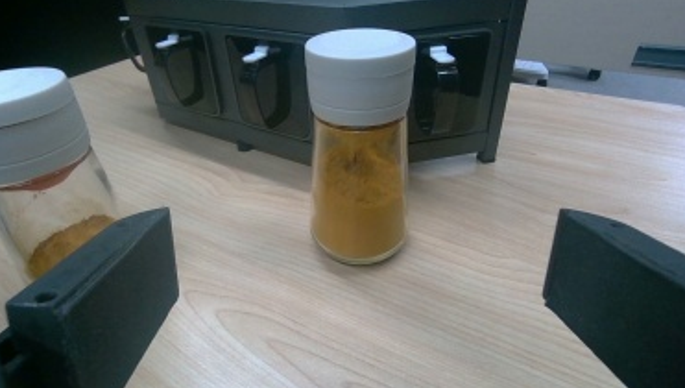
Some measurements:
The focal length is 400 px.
In the comparison between the surface at (584, 261) and the surface at (445, 148), the closer to the camera is the surface at (584, 261).
In the comparison between the surface at (106, 157) and the surface at (671, 233), the closer to the camera is the surface at (671, 233).
In the comparison between the surface at (259, 165) and the surface at (632, 348), the closer to the camera is the surface at (632, 348).
A straight line from the surface at (632, 348) to the surface at (584, 261) would be 18 mm long.
The surface at (669, 24) is at a depth of 1235 mm.
